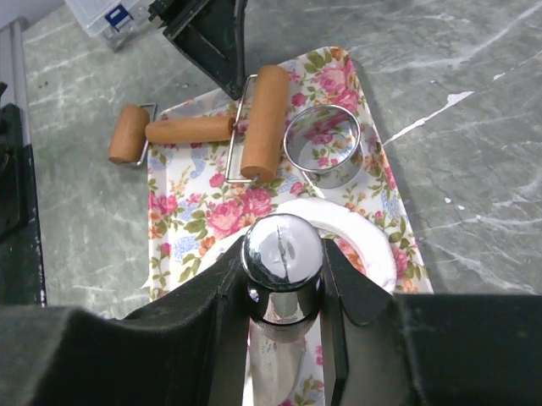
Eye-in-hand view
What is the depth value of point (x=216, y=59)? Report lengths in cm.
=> ~34.1 cm
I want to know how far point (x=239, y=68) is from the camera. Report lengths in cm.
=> ~34.9 cm
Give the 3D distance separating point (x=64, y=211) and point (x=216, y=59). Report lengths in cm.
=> ~23.2 cm
